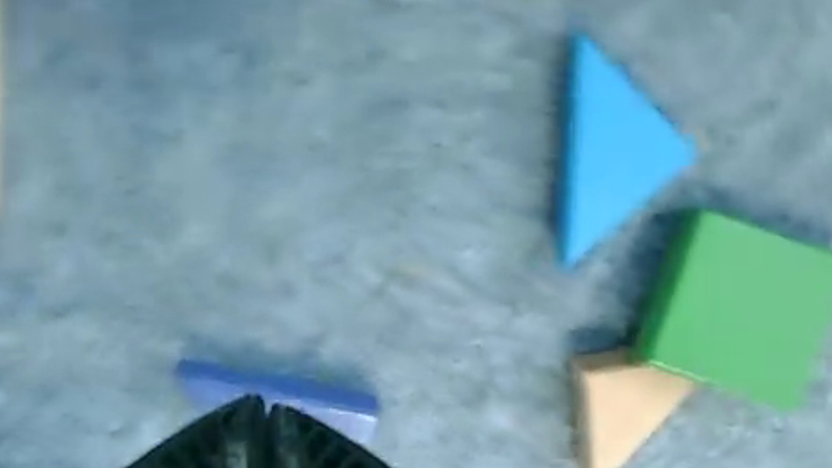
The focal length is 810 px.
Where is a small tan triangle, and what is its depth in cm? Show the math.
Pixel: (618, 405)
Edge pixels: (571, 368), (645, 439)
Apparent size = √((645 - 571)² + (439 - 368)²) = 103 px
True size ≈ 2.4 cm
Depth = focal length × true size / apparent size = 810 × 2.4 / 103 = 18.9 cm
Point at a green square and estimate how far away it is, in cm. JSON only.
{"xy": [741, 305], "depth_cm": 16.9}
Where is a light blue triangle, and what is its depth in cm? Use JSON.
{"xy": [605, 144], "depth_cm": 16.0}
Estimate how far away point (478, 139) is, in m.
0.169
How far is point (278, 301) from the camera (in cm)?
18.4
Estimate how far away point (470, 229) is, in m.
0.177
